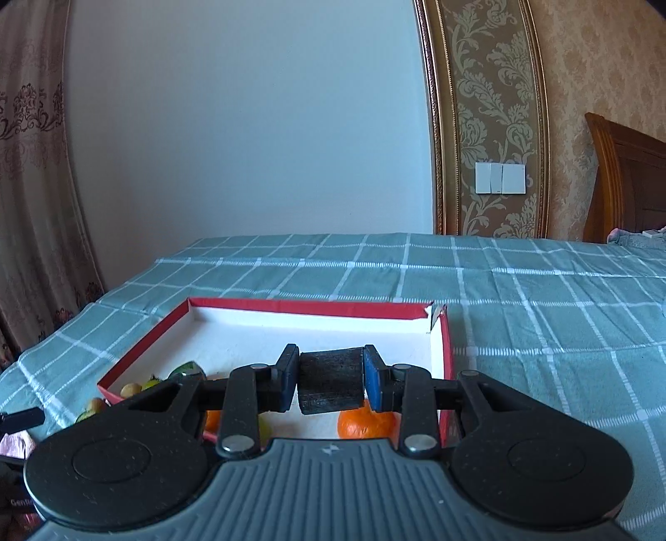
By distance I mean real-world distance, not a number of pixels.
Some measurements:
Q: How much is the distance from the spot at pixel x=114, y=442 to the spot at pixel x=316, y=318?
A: approximately 31.2 centimeters
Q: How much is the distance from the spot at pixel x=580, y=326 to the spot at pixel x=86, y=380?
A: approximately 62.5 centimeters
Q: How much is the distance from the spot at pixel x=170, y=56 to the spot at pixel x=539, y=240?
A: approximately 116.5 centimeters
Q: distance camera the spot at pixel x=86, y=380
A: approximately 28.8 centimeters
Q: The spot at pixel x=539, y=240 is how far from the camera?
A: approximately 55.7 centimeters
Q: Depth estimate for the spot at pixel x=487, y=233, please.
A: approximately 84.1 centimeters
